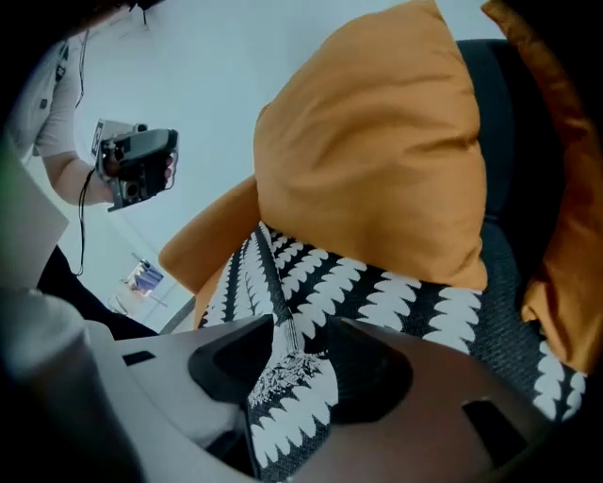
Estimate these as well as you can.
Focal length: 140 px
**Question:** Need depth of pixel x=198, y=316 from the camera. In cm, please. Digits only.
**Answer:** 30.1

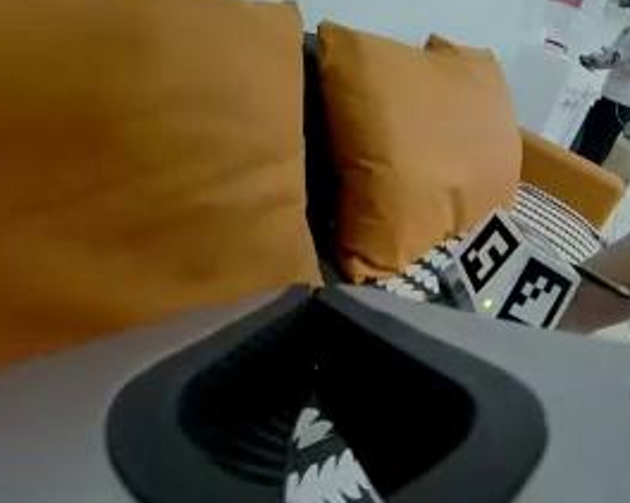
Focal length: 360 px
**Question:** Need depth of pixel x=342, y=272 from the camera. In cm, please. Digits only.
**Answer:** 53.2

